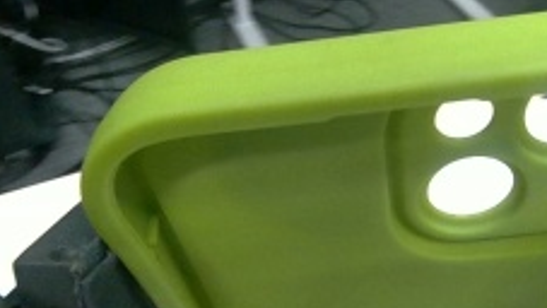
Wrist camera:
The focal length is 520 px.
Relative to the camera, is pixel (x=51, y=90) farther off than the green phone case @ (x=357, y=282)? yes
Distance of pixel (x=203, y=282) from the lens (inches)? 3.4 in
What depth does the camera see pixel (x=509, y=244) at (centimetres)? 8.0 cm
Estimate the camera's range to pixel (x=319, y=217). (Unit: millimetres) 78 mm
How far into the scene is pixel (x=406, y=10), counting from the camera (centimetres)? 173.5 cm
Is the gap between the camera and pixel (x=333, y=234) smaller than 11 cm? yes
